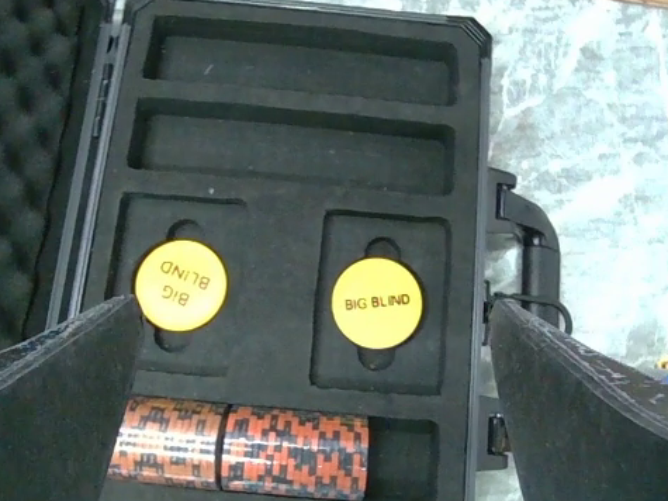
<question>In this image, is the yellow disc near (376,293) less than 5 inches from the tips of the fingers?</question>
<answer>no</answer>
